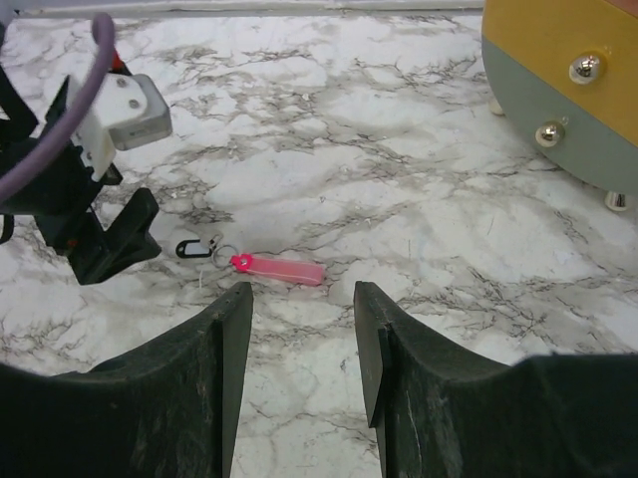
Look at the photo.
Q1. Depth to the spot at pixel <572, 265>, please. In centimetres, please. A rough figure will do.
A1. 36 cm

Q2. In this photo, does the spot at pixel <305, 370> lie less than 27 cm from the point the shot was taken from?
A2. No

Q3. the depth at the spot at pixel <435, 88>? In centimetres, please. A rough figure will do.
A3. 47 cm

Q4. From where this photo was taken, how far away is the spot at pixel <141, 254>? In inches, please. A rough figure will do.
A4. 14 in

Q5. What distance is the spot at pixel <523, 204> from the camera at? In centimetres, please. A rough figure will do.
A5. 39 cm

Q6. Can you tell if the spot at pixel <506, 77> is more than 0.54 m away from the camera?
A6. No

